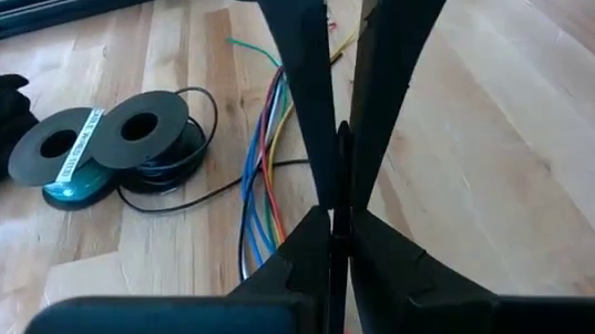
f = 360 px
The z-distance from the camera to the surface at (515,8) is 30.5 cm.
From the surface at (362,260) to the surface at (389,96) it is 3.8 cm.
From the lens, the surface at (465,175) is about 21.7 cm away.
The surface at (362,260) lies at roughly 8.2 cm from the camera.
